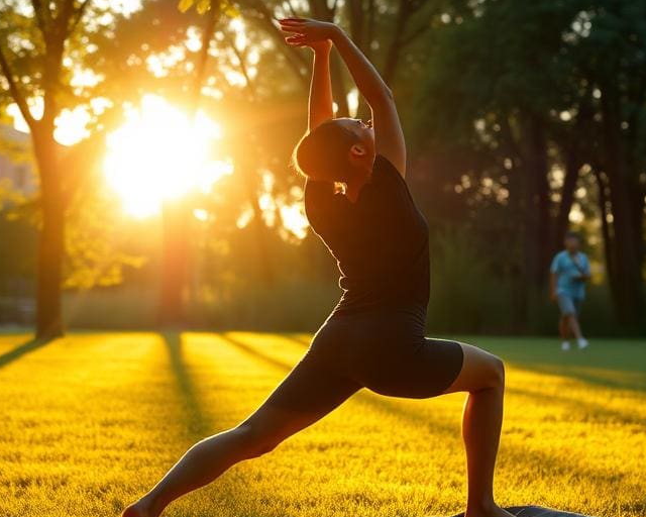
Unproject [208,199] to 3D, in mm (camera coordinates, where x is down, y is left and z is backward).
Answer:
(-2567, 4966, -51459)

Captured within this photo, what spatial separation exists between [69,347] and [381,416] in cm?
1331

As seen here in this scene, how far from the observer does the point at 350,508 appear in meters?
5.78

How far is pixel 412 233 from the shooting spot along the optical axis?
4.58 meters

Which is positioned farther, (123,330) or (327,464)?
(123,330)

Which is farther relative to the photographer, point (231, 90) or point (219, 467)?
point (231, 90)

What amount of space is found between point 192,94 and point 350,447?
2211cm

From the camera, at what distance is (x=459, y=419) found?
10537 mm

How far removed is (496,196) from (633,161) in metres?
9.15

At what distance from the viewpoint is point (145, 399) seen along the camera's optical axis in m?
12.3

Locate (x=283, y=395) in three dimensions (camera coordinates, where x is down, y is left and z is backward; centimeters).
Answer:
(55, 16, -476)

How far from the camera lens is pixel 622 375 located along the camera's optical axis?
1629 cm

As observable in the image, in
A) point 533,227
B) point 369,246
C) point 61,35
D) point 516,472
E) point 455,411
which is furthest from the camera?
point 533,227

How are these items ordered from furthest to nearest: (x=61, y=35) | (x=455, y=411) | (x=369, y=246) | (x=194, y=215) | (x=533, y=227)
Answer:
(x=194, y=215) > (x=533, y=227) > (x=61, y=35) > (x=455, y=411) > (x=369, y=246)

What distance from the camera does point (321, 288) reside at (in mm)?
36313

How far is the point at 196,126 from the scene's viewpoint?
39820mm

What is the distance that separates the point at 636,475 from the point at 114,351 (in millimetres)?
16063

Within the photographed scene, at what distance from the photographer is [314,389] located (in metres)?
4.72

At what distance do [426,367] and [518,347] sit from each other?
2088 cm

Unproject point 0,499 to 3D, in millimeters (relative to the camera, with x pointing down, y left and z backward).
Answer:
(1200, 1606, -5983)

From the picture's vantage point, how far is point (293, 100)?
1800 inches

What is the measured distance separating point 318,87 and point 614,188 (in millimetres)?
28898
